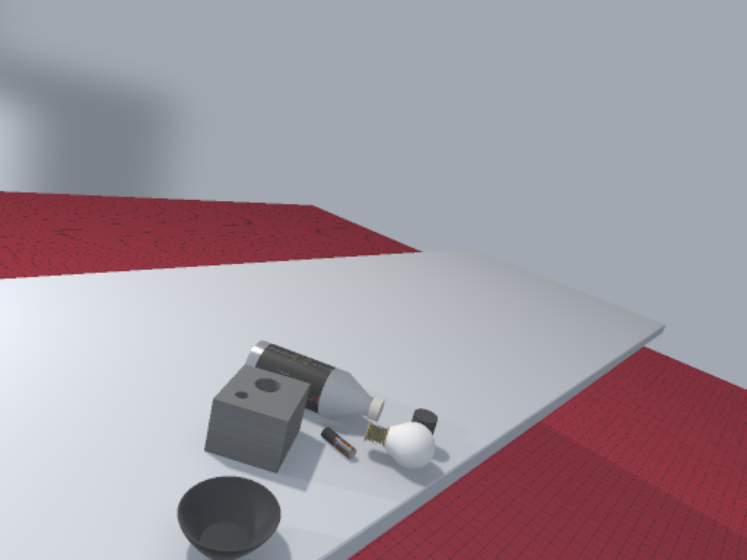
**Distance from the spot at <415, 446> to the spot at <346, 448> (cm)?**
8.3

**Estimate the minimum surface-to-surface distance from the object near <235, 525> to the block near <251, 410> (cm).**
6.4

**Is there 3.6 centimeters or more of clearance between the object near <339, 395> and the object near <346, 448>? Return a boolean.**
false

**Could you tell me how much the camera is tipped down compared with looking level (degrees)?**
17

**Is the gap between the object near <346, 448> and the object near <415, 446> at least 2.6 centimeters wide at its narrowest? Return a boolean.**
false

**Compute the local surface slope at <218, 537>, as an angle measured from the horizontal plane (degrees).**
0

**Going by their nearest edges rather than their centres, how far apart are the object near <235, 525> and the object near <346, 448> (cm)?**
14.5

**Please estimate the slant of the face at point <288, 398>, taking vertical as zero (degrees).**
90

